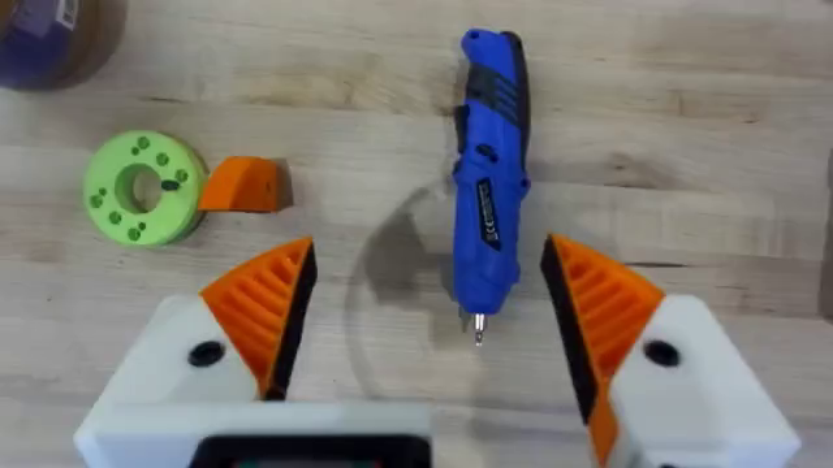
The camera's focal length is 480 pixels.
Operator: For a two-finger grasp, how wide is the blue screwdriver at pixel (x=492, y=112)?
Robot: It's about 0.053m across.
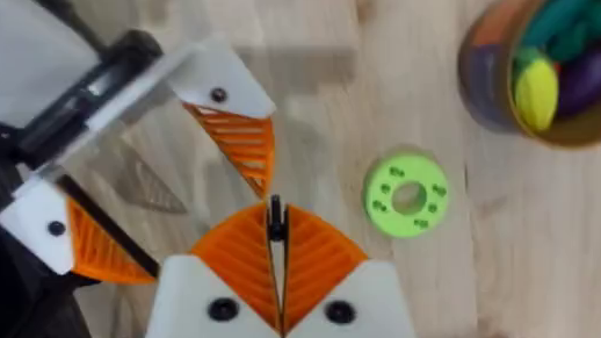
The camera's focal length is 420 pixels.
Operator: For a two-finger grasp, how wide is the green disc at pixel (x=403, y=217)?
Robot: It's about 0.089m across.
